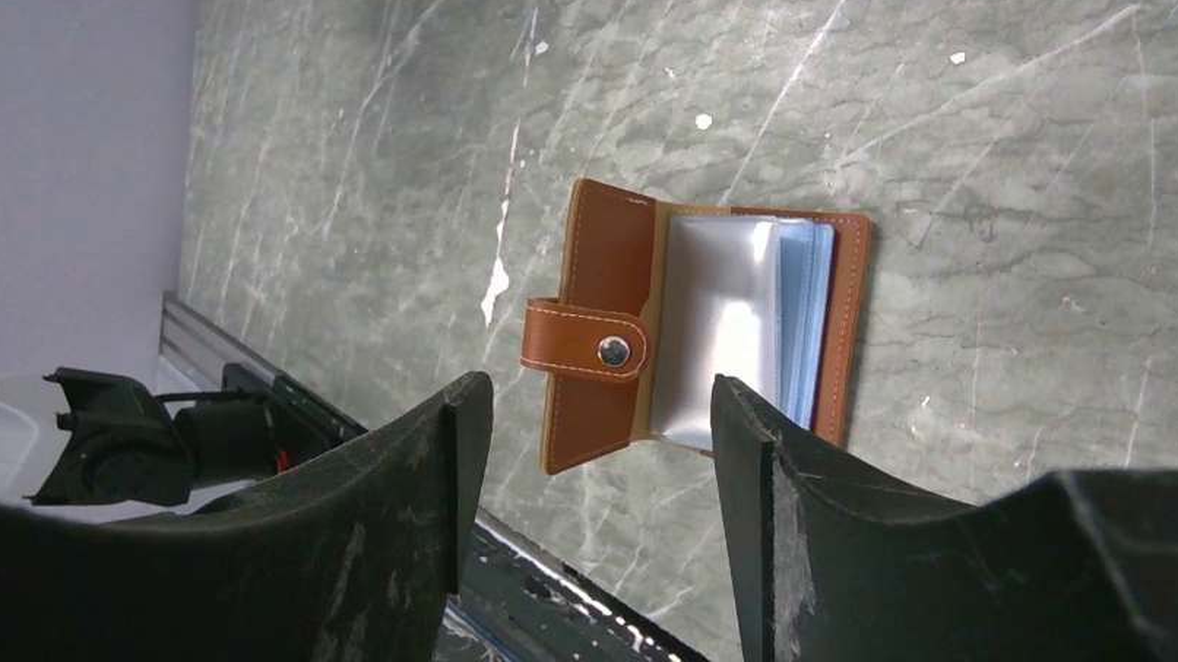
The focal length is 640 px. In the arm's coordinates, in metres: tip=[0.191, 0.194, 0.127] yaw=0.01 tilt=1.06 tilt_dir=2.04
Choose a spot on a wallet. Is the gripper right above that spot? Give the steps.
Wallet: at (711, 290)
Where the gripper would land: (793, 363)
Offset right in the image ≈ -0.031 m
Offset up in the image ≈ 0.028 m
Image right, in the arm's axes = (cos(yaw), sin(yaw)) = (cos(0.01), sin(0.01)) = (1.000, 0.010)
Image up, in the arm's axes = (-sin(yaw), cos(yaw)) = (-0.010, 1.000)
Move = offset right × image right + offset up × image up = -0.031 × (1.000, 0.010) + 0.028 × (-0.010, 1.000) = (-0.031, 0.028) m
Target = tip + move = (0.191, 0.194) + (-0.031, 0.028) = (0.160, 0.222) m
Length of the move = √((-0.031)² + 0.028²) = 0.042 m
Lined up (within 0.02 m)? 0.042 ≥ 0.02, so no
